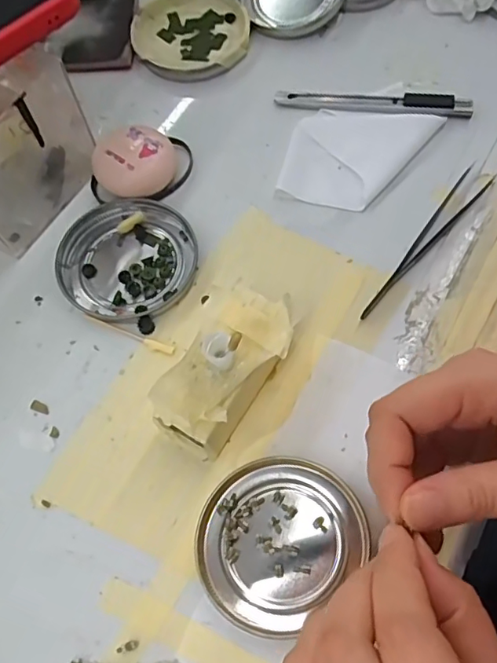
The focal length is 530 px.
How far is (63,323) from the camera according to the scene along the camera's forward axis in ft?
1.02

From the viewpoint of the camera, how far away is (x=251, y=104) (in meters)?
0.37

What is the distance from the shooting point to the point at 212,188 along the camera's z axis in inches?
13.58

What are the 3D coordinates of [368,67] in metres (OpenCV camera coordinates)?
(0.083, -0.178, 0.376)

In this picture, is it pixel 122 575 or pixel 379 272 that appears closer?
pixel 122 575

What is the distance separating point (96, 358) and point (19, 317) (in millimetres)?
54

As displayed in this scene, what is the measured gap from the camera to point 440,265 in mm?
304

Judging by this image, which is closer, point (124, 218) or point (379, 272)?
point (379, 272)

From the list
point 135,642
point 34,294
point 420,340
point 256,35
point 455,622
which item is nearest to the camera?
point 455,622

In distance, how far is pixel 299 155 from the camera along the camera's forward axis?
1.135 ft

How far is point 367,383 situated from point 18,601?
0.659ft

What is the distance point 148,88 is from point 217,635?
0.34 meters

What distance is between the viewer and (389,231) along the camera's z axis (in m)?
0.32

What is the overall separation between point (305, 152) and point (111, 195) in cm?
12.2

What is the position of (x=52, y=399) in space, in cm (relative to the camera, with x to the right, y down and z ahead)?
(-10.4, 3.7, 29.1)

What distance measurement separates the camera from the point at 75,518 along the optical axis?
26.3cm

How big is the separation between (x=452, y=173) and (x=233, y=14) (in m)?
0.20

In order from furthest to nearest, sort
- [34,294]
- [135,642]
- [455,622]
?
[34,294] > [135,642] > [455,622]

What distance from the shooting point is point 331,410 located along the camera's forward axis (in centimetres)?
27.4

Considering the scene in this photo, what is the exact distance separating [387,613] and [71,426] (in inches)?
7.64

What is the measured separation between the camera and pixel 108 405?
0.941 ft

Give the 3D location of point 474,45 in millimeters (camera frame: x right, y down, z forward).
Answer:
(155, -194, 375)

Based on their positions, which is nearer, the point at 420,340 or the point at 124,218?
the point at 420,340
